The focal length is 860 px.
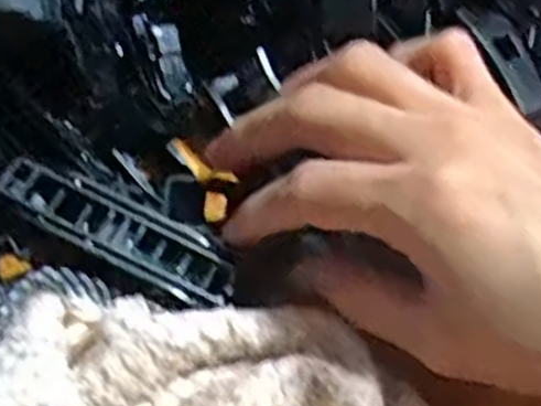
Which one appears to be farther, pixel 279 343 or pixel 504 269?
pixel 279 343

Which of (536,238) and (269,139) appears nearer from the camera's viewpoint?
(536,238)

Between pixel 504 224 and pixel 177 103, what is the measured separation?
0.146 m

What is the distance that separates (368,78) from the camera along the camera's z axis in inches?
9.40

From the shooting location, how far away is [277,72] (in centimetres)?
28.9

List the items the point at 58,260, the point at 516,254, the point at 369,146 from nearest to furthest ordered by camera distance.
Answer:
the point at 516,254, the point at 369,146, the point at 58,260

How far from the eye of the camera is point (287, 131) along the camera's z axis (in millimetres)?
240

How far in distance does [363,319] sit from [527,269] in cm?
5.5

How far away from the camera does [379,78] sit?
239 millimetres

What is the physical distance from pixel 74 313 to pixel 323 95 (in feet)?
0.323

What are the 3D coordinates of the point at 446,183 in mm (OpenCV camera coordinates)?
(42, -5, 203)

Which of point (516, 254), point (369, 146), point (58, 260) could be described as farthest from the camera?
point (58, 260)

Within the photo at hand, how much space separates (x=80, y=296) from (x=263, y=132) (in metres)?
0.074

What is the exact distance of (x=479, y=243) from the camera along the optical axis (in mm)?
202

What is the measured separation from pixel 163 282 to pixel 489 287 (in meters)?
0.098

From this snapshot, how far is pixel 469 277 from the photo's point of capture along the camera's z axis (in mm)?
204

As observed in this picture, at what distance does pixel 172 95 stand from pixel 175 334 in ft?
0.342

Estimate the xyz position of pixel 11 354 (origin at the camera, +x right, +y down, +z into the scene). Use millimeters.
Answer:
(-71, 41, 238)

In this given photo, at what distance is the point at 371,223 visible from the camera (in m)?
0.215

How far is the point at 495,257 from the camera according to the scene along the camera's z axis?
20.2 centimetres

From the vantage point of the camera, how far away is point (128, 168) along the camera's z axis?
29.4 centimetres

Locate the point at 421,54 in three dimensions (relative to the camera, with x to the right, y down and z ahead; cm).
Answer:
(4.5, -4.4, 25.4)

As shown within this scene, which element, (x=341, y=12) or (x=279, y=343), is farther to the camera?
(x=341, y=12)
